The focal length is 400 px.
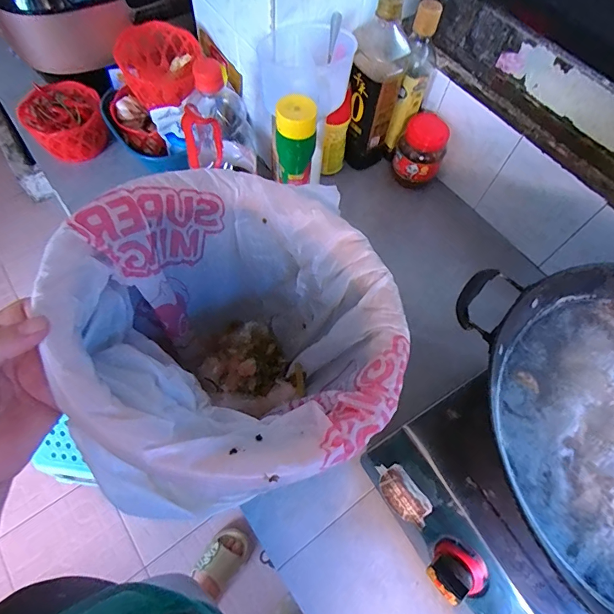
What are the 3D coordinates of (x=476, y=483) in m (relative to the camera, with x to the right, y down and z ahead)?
(0.179, 0.186, 0.428)

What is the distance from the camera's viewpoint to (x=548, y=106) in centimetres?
57.0

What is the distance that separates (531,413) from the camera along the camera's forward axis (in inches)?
15.14

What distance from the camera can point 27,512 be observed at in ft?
3.577

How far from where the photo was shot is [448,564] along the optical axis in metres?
0.418

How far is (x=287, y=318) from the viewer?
1.560 feet

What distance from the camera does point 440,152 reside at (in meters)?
0.672

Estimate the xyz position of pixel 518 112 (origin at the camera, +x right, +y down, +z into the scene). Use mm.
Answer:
(315, -289, 602)

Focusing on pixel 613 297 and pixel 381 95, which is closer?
pixel 613 297

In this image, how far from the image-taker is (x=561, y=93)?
0.550 m

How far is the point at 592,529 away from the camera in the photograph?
344mm

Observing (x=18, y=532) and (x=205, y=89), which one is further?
(x=18, y=532)

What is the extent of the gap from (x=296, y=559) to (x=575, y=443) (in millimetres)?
333

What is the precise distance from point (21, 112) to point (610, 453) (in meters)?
0.950

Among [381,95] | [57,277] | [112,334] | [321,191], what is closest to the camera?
[57,277]

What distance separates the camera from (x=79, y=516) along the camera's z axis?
1105 millimetres

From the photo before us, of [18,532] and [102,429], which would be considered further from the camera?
[18,532]

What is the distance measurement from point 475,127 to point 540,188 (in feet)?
0.462

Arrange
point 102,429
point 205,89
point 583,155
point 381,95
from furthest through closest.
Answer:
point 381,95 > point 583,155 > point 205,89 > point 102,429

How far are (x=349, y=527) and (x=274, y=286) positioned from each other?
31.2 cm

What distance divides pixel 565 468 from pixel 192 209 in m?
0.415

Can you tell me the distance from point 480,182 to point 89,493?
49.14 inches

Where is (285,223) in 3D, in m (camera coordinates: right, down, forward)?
(-0.021, -0.081, 0.394)
